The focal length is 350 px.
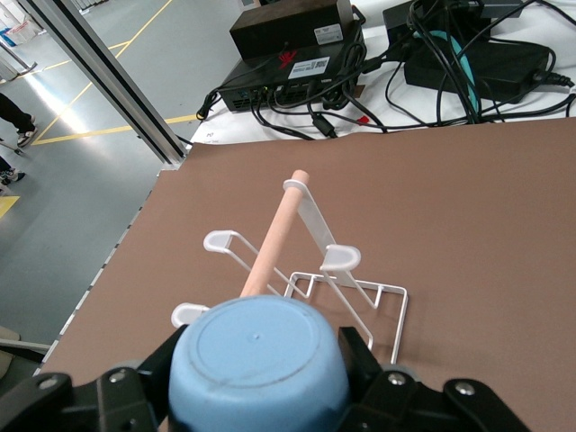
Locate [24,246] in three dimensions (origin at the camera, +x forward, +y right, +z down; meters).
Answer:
(2.270, -1.748, 0.173)

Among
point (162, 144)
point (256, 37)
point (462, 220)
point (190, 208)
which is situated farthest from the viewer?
point (256, 37)

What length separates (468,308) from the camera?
1.078ft

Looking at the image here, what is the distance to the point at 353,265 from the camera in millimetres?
221

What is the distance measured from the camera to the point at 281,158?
1.850ft

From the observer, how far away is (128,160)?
246.6 cm

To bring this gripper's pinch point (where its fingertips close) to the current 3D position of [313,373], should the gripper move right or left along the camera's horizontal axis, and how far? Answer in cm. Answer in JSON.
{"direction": "right", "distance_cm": 1.8}

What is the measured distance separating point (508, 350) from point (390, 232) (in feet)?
0.541

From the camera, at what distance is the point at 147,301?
47.9 centimetres

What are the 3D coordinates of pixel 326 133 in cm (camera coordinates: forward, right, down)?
(56.0, 5.7, -13.8)

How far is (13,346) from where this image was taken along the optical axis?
4.730 ft

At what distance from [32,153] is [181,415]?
155.34 inches

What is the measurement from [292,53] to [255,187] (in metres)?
0.310

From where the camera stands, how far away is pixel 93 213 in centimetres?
221.3

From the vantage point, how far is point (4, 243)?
238.7cm

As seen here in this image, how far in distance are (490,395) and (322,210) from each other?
373mm

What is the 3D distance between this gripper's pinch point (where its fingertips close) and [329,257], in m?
0.085

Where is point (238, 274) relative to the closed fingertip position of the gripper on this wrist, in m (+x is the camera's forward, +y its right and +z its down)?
(0.287, -0.057, 0.009)

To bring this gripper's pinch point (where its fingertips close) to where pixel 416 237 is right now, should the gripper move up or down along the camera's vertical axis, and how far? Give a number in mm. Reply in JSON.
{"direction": "up", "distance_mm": 43}

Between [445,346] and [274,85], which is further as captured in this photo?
[274,85]

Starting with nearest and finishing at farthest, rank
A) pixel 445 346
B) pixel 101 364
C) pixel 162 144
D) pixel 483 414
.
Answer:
pixel 483 414, pixel 445 346, pixel 101 364, pixel 162 144

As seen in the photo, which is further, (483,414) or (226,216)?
(226,216)

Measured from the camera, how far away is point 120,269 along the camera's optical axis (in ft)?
1.765

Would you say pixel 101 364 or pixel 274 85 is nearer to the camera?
pixel 101 364

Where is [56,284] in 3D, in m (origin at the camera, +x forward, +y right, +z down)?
(1.912, -1.297, 0.359)

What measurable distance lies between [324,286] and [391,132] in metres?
0.258

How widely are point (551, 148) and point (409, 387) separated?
1.369ft
